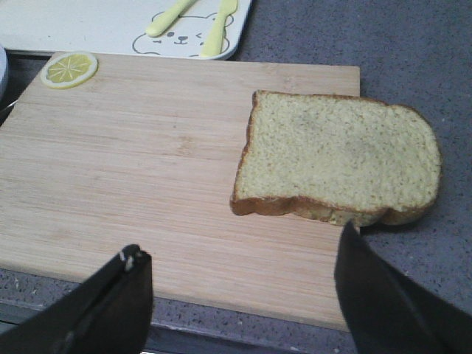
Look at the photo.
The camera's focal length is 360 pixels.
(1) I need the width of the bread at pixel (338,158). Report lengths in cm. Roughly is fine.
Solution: 14 cm
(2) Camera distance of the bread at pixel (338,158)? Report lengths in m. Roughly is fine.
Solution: 0.26 m
